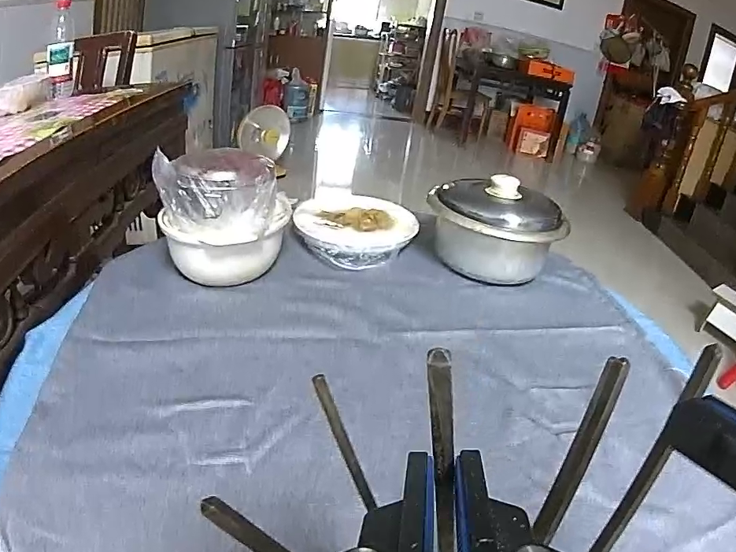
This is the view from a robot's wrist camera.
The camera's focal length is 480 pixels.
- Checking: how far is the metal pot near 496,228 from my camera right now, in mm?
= 650
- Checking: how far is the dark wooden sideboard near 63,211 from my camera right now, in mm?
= 474
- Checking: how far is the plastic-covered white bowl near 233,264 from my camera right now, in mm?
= 565
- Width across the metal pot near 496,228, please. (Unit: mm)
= 199
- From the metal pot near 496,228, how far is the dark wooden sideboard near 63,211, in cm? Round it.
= 60
